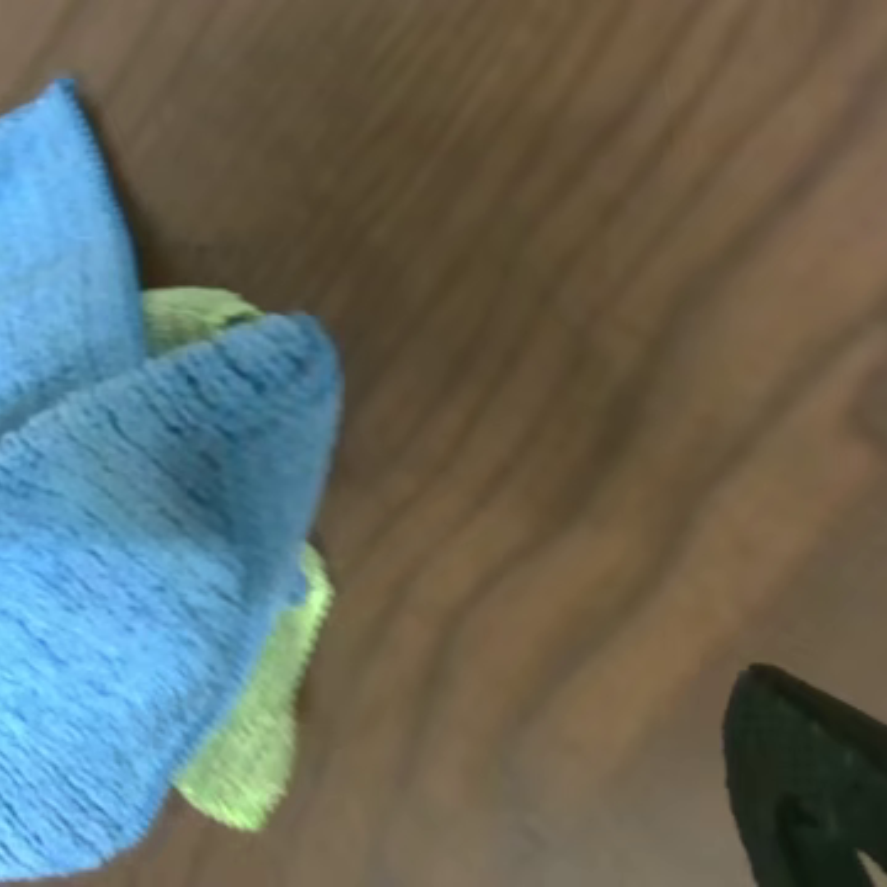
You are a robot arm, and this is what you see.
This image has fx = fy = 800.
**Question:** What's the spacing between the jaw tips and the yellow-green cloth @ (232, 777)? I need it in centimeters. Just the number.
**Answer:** 8.0

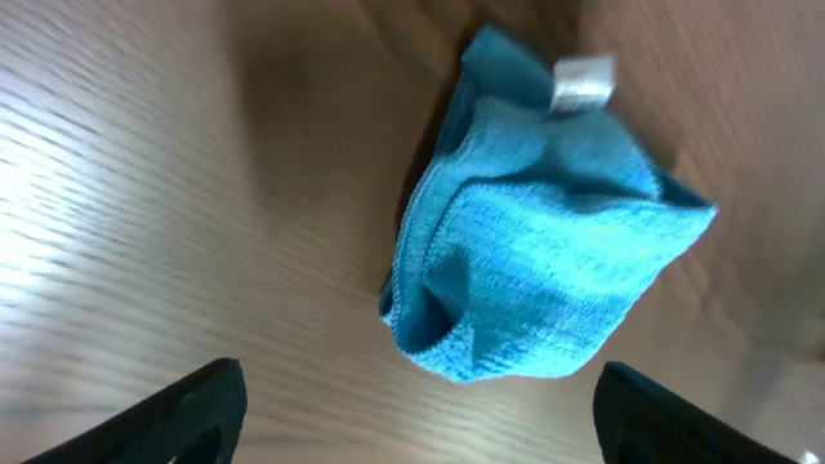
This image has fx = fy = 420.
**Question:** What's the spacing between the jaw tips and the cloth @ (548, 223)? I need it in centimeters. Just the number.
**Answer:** 9.2

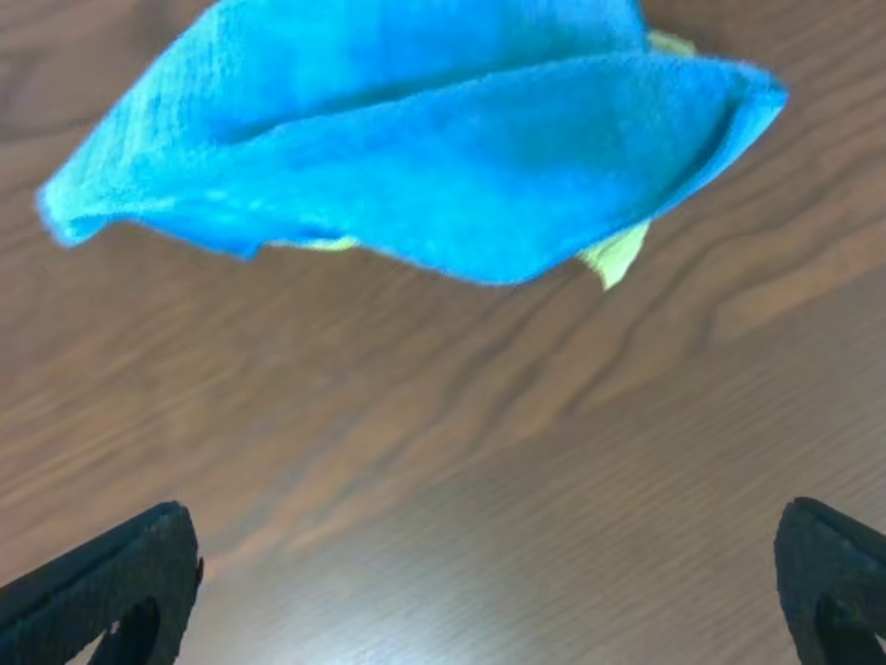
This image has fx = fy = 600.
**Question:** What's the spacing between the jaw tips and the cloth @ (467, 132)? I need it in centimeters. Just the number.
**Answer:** 18.8

